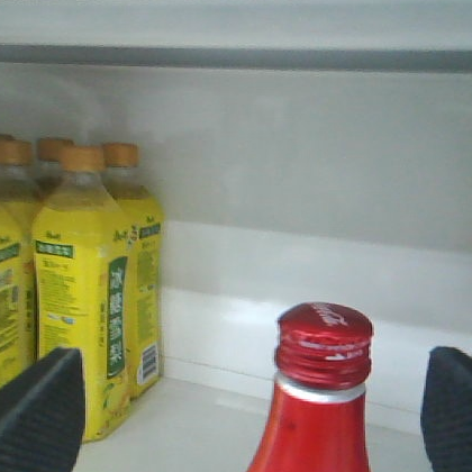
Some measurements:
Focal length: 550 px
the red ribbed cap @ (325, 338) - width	0.025m
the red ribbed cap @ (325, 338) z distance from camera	0.149m
